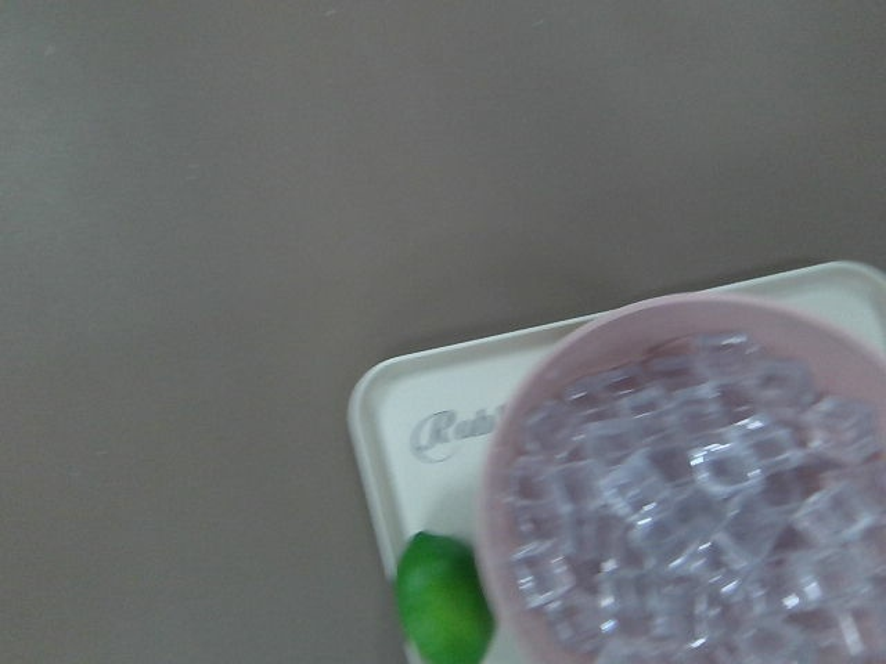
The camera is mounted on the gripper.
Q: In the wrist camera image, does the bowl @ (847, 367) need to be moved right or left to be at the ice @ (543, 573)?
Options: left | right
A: left
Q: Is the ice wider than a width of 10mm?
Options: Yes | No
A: Yes
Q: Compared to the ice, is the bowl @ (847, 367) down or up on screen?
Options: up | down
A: up
